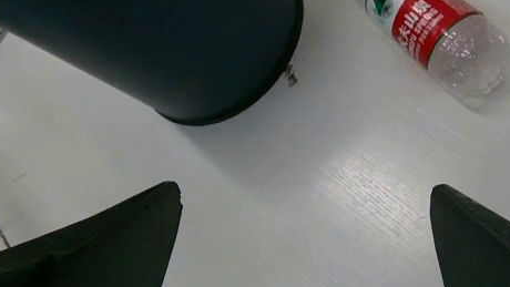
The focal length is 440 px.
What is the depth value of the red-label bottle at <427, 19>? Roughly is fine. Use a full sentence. Judging by eye, the red-label bottle at <427, 19> is 351 millimetres from the camera.
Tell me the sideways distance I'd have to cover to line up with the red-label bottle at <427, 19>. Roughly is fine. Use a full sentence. With respect to the gripper tips, the lateral displacement of the red-label bottle at <427, 19> is 91 millimetres right.
